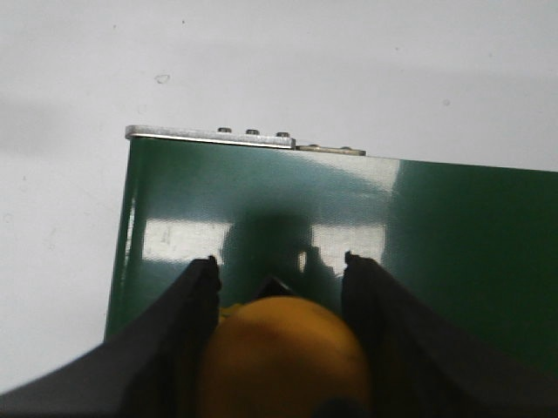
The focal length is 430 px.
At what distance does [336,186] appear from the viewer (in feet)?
0.649

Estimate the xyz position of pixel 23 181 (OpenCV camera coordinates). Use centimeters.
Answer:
(-15.9, -0.5, 26.7)

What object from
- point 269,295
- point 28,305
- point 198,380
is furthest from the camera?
point 28,305

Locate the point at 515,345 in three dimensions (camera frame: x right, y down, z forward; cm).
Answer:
(10.4, 6.8, 18.9)

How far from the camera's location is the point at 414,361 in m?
0.077

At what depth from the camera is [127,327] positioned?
0.085m

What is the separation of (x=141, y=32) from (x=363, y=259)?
0.229 meters

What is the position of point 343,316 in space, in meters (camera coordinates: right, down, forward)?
(0.019, 0.038, 0.129)

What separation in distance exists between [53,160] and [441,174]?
22.7cm

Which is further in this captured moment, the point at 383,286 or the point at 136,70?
the point at 136,70

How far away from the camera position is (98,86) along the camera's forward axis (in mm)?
274

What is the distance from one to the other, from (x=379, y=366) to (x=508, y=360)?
30mm

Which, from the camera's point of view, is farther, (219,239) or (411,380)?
(219,239)

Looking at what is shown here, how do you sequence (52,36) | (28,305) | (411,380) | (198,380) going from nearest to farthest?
(411,380) < (198,380) < (28,305) < (52,36)

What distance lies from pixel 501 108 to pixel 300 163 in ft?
0.511

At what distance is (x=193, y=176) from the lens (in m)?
0.198

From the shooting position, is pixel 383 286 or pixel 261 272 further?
pixel 261 272

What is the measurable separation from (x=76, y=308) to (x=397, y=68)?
0.248 m

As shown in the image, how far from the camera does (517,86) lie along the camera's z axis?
275 millimetres

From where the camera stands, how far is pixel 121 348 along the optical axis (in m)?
0.076

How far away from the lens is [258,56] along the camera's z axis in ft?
0.909

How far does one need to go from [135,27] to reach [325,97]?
0.131 metres

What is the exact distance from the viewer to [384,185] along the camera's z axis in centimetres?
19.8
